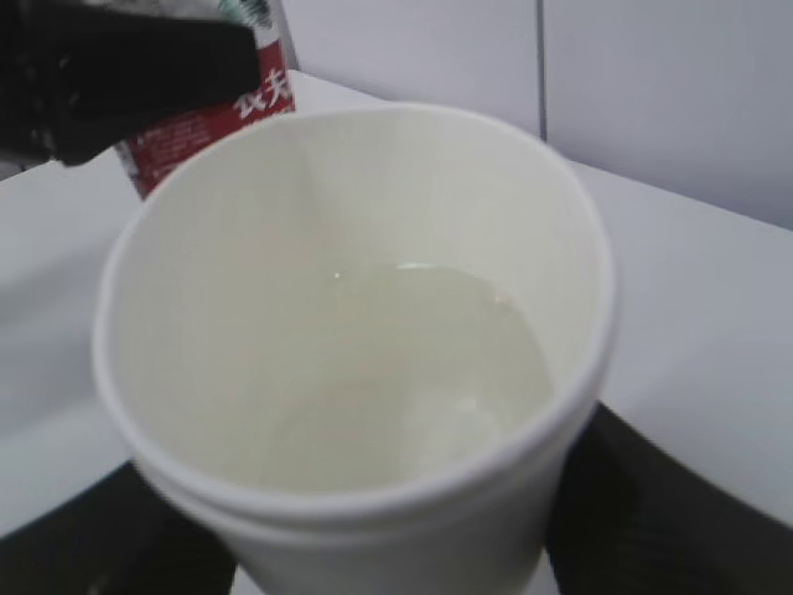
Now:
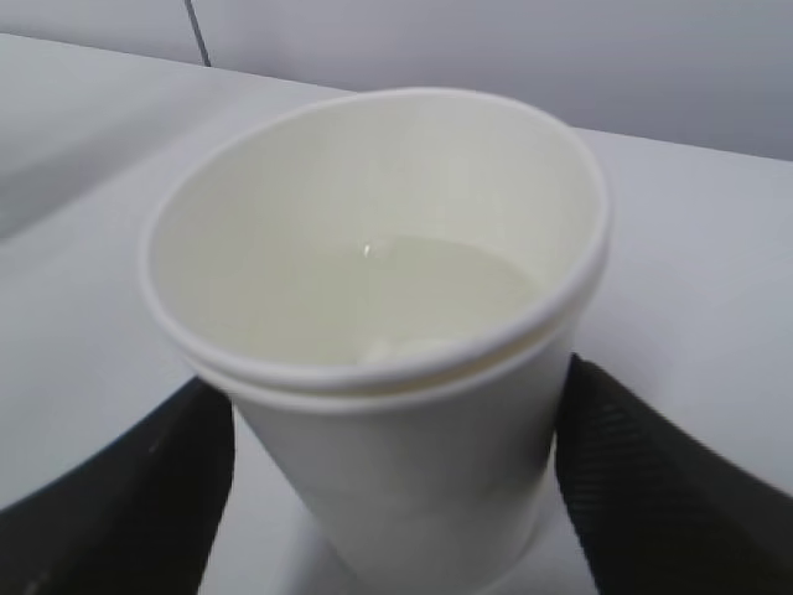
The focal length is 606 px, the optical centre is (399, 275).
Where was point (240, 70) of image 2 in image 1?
[573, 155]
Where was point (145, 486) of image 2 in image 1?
on the gripper
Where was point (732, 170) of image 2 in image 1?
out of view
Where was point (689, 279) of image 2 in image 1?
out of view
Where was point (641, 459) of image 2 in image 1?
on the gripper
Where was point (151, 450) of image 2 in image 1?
on the gripper
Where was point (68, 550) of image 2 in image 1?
on the gripper
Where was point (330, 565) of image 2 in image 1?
out of view
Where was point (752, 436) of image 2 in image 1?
out of view
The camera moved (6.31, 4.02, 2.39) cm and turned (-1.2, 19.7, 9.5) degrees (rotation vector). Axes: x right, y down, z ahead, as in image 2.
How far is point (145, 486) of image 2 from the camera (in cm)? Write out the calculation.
Match in image 1: it moves with the camera, so can't triangulate
Depth ≈ 8.2 cm
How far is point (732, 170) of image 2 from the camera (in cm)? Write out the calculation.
Match in image 1: out of view, so can't triangulate
Depth ≈ 23.9 cm
